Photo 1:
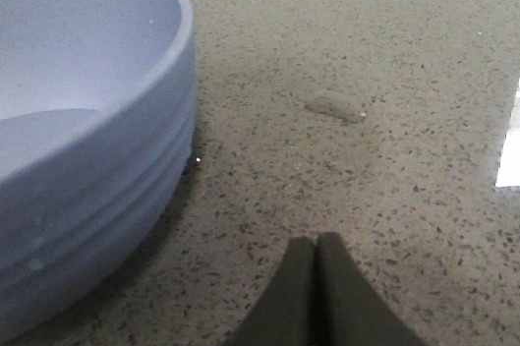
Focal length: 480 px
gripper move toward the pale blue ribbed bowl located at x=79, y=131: Left 4.8 centimetres, up 3.9 centimetres, back 0.8 centimetres
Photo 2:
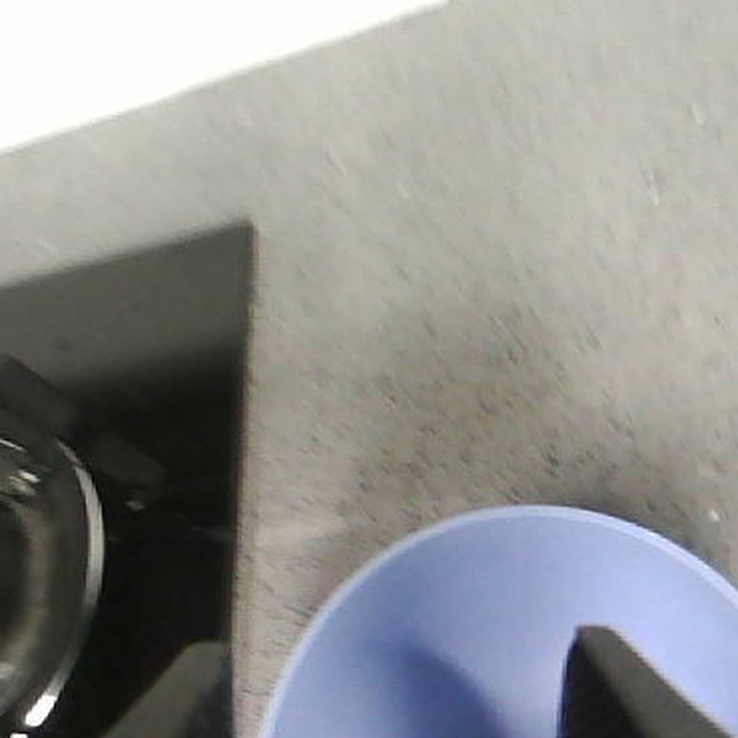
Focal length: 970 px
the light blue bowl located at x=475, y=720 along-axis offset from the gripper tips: 16.4 centimetres
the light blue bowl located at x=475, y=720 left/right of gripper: Right
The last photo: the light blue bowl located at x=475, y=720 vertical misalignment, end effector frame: Down 12.4 centimetres
